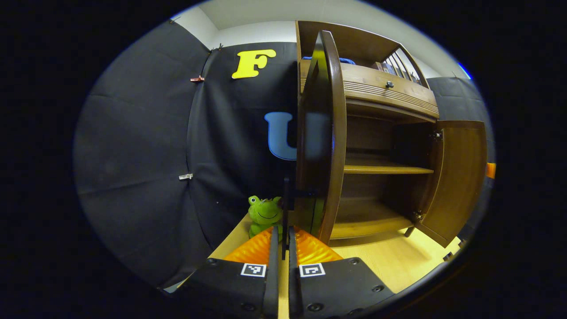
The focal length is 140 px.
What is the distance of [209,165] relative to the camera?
81.4cm

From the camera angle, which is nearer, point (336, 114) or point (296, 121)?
point (336, 114)

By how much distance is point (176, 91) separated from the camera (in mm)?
532

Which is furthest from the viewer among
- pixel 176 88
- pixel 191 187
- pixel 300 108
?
pixel 191 187

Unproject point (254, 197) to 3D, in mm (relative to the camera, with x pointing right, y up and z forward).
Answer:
(-113, -163, 552)

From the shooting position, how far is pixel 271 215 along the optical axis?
0.518m

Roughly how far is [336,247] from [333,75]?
2.090 ft

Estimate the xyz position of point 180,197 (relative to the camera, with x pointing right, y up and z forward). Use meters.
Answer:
(-0.607, -0.239, 0.662)

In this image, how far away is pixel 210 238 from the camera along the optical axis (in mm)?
846

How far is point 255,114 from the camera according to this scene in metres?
0.784

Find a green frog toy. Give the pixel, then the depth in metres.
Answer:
(264, 212), 0.511 metres

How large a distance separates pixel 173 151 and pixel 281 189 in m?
0.703

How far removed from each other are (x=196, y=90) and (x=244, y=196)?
2.874ft

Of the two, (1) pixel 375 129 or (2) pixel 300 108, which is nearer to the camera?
(2) pixel 300 108

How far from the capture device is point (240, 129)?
31.46 inches

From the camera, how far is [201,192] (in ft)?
2.665

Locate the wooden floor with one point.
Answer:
[390,261]

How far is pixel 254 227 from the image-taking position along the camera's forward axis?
1.686 ft

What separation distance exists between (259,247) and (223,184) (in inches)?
33.49
